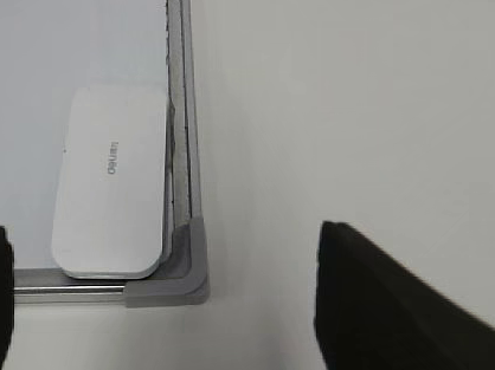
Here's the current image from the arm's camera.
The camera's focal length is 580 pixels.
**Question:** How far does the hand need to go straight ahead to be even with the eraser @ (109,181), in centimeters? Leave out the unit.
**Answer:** 19.9

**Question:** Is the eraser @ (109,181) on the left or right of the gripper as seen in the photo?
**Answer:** left

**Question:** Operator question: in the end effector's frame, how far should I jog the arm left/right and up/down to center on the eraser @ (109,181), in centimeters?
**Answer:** left: 2.8 and down: 8.8

